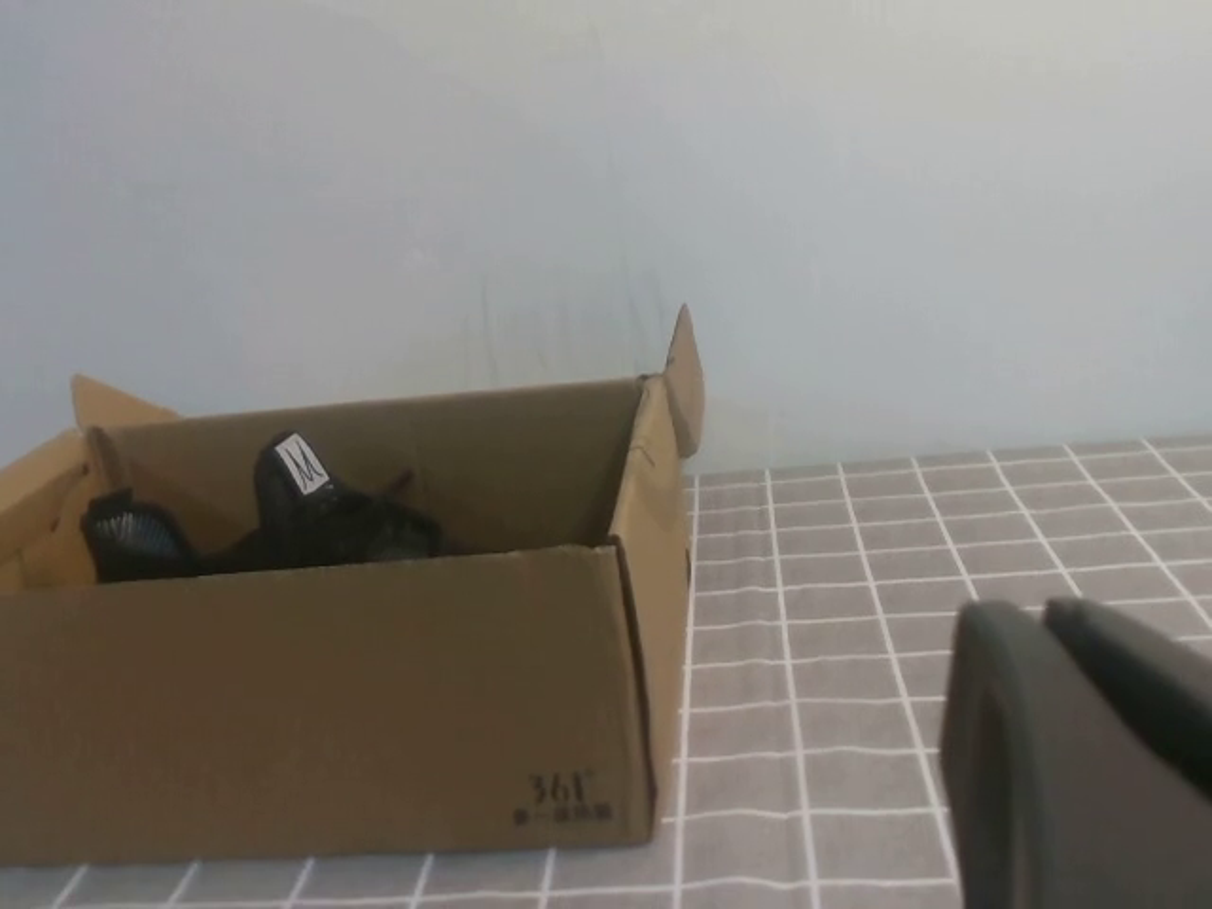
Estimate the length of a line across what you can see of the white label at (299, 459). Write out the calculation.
Physical size ~ 2.7 cm
Edge pixels: (287, 439), (317, 488)
Apparent size = sqrt((317 - 287)**2 + (488 - 439)**2) = 57 px
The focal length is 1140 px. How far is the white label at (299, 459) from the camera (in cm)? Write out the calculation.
Depth = focal length * physical size / apparent size = 1140 * 2.7 / 57 = 54.0 cm
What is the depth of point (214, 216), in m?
0.776
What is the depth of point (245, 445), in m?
0.612
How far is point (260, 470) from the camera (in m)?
0.540
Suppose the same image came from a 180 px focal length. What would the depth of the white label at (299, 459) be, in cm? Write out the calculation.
Depth = focal length * physical size / apparent size = 180 * 2.7 / 57 = 8.5 cm
